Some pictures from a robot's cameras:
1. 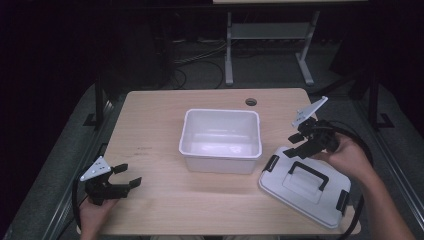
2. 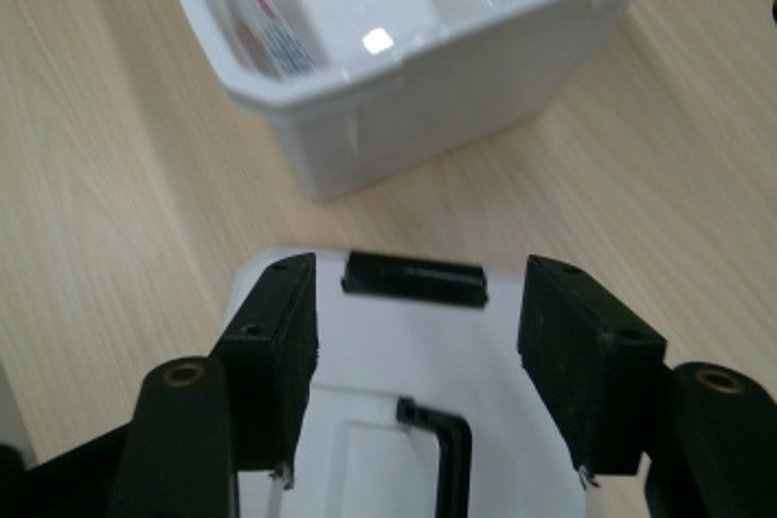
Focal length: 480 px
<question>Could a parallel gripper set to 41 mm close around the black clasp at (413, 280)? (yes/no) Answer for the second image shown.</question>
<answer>Yes</answer>
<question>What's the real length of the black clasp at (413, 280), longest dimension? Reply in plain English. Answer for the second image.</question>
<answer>Roughly 68 mm at its longest.</answer>
